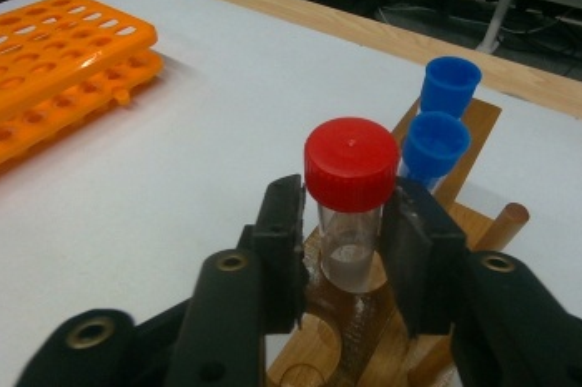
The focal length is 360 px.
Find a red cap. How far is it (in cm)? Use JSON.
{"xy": [350, 145], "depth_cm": 6.7}
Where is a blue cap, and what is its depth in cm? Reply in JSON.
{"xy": [436, 145], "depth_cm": 9.7}
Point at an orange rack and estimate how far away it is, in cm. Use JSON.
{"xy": [57, 58], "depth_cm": 25.7}
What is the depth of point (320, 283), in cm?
9.2
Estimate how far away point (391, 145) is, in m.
0.07
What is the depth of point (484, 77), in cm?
36.6
